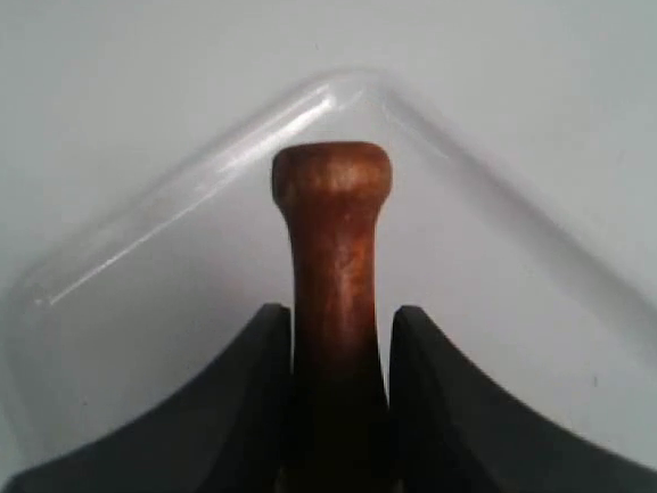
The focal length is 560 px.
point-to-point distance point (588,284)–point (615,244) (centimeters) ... 1.9
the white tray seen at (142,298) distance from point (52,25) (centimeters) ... 19.5
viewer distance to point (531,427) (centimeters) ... 7.2
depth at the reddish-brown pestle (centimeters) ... 10.3
